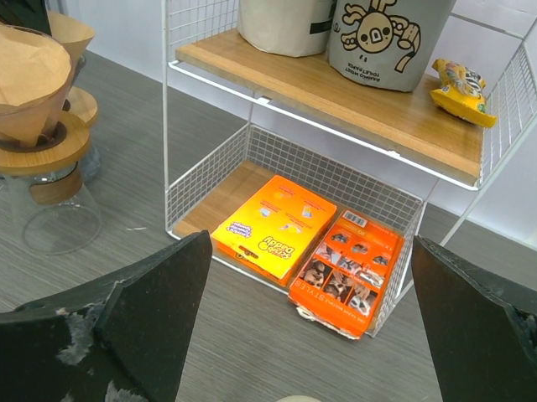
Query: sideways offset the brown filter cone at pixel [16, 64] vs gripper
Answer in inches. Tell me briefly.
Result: Approximately 9.5 inches left.
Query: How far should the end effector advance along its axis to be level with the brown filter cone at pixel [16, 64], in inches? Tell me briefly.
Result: Still 7.5 inches.
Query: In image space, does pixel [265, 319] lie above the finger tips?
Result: No.
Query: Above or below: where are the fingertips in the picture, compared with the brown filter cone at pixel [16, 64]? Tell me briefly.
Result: In the picture, the fingertips are below the brown filter cone at pixel [16, 64].
